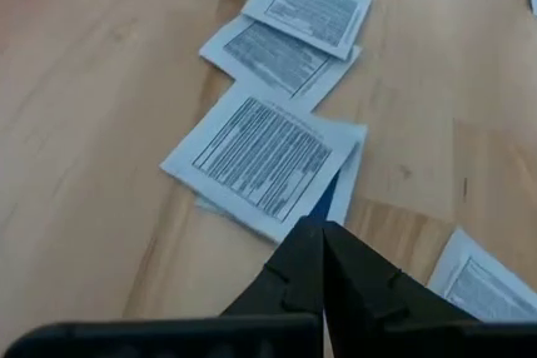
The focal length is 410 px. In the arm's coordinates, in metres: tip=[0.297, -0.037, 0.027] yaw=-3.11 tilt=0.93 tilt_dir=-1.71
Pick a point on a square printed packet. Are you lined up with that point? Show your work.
Square printed packet: at (265, 157)
Going straight down, the gripper lands at: (303, 263)
Offset right in the image ≈ -0.014 m
Offset up in the image ≈ 0.036 m
Image right, in the arm's axes = (cos(yaw), sin(yaw)) = (cos(-3.11), sin(-3.11)) = (-1.000, -0.032)
Image up, in the arm's axes = (-sin(yaw), cos(yaw)) = (0.032, -1.000)
Move = offset right * image right + offset up * image up = -0.014 * (-1.000, -0.032) + 0.036 * (0.032, -1.000) = (0.015, -0.036) m
New position = tip + move = (0.297, -0.037) + (0.015, -0.036) = (0.312, -0.073) m
Distance to move = sqrt(0.015^2 + (-0.036)^2) = 0.039 m
Lined up (within 0.02 m)? 0.039 >= 0.02, so no
